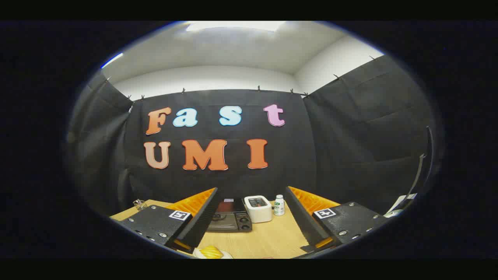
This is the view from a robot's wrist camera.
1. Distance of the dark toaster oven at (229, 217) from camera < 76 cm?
Yes
